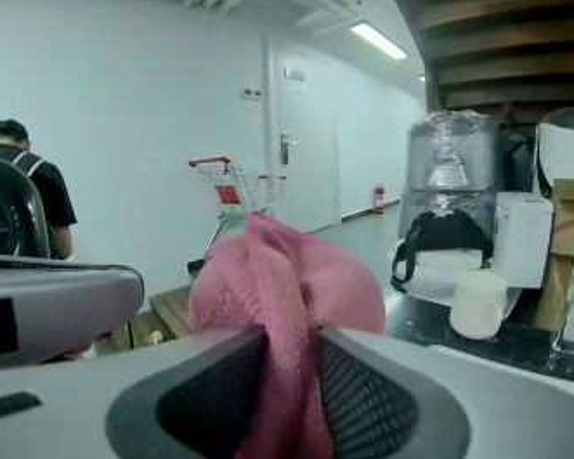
> Checking: how far is the spot at column 182, row 104 from my camera right now?
About 5.9 feet.
> Report the depth value at the spot at column 151, row 151.
About 5.6 feet.
> what depth is the spot at column 420, row 253 at
About 3.3 feet.
